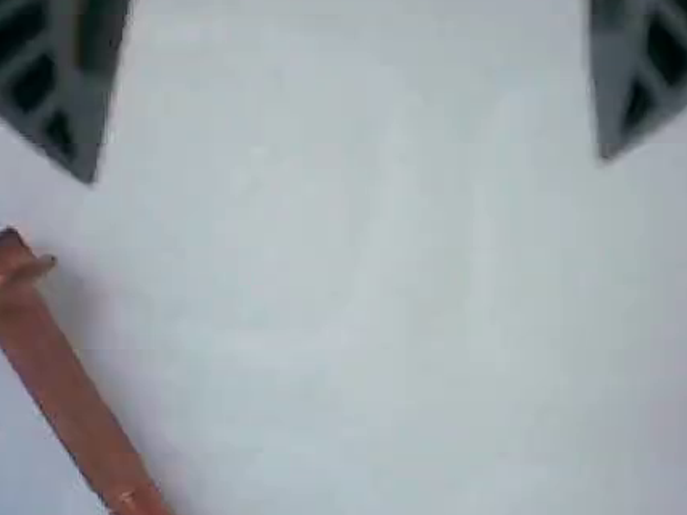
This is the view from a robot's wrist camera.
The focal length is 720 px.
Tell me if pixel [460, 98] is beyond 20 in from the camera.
No
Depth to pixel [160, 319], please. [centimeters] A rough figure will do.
29 cm
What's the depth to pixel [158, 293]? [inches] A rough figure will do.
11 in
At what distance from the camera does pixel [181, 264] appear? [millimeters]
293 mm
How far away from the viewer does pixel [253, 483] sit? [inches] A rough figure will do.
11 in
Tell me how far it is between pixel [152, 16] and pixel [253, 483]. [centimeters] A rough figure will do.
20 cm
